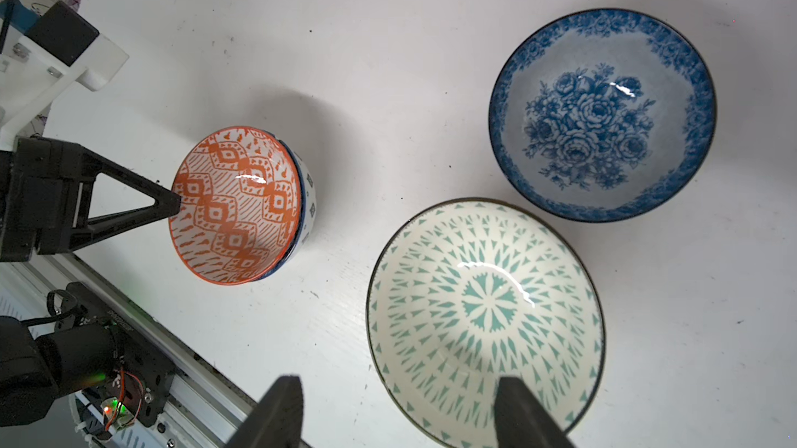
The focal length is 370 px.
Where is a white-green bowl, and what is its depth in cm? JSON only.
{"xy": [481, 304], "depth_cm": 22.9}
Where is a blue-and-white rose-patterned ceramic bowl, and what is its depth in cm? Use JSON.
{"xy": [605, 96], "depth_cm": 25.1}
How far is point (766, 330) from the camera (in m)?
0.221
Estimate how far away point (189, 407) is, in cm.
38.5
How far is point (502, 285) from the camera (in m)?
0.225
